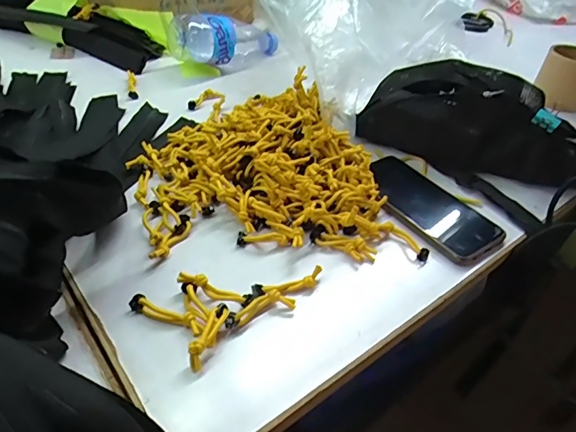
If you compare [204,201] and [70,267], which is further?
[204,201]

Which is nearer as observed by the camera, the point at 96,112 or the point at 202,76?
the point at 96,112

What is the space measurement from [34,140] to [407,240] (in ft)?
1.269

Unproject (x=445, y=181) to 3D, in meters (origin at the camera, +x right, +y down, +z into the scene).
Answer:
(0.187, -0.041, 0.525)

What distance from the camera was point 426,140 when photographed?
544mm

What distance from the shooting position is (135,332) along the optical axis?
330mm

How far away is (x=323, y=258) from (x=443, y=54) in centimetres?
55.6

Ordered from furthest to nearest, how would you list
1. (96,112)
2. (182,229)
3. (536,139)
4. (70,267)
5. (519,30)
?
(519,30) > (96,112) > (536,139) > (182,229) > (70,267)

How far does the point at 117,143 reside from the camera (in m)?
0.514

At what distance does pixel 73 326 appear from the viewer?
335 millimetres

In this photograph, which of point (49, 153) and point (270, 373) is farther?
point (49, 153)

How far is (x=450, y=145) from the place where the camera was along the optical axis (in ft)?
1.730

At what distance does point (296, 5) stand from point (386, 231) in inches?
12.61

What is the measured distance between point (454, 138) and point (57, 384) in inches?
18.12

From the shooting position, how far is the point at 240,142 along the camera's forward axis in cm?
47.9

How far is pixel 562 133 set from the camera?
1.656 ft

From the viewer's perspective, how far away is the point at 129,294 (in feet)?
1.172

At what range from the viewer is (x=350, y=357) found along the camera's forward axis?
0.334 m

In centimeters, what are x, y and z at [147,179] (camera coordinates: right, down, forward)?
(-14.8, -3.8, 46.6)

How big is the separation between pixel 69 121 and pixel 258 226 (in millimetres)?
283

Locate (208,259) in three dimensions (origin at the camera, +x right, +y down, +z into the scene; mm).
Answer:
(-70, 38, 391)

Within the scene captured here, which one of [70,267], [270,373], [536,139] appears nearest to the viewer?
[270,373]

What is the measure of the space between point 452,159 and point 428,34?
36.6 cm
